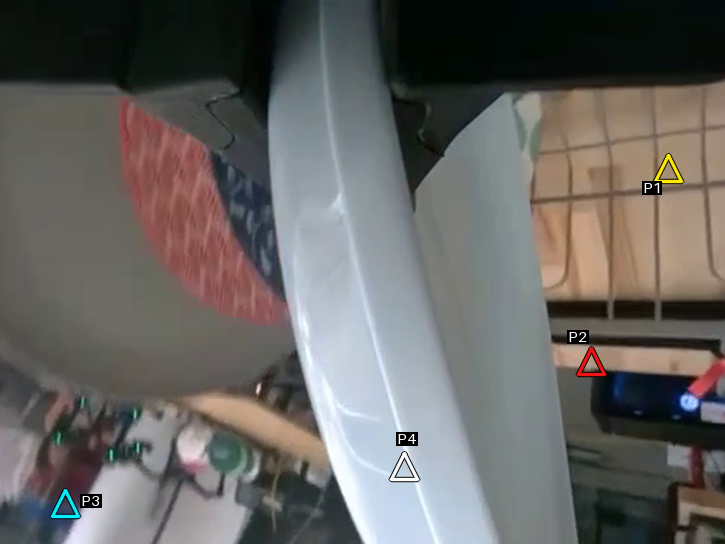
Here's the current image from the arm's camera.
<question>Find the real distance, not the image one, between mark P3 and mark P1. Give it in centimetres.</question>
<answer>501.3</answer>
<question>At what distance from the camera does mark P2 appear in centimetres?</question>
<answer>64.5</answer>
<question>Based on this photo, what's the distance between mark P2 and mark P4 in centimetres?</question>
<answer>66.2</answer>
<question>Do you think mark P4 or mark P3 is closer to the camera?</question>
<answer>mark P4</answer>
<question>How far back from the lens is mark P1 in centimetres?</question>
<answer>34.6</answer>
